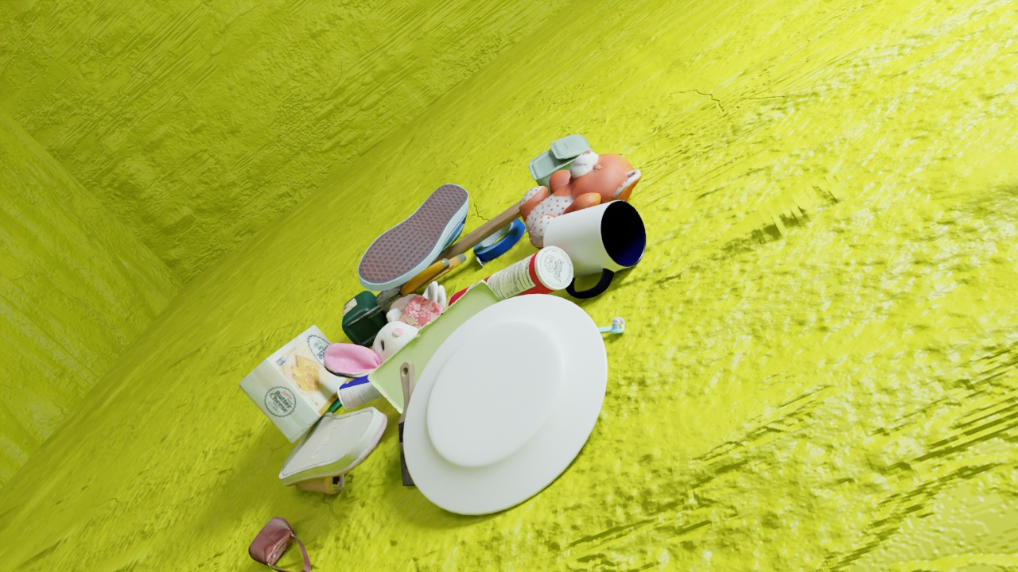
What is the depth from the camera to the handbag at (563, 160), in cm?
117.2
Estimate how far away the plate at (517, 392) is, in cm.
73.0
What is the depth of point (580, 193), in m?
0.954
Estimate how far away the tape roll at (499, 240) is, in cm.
118.3
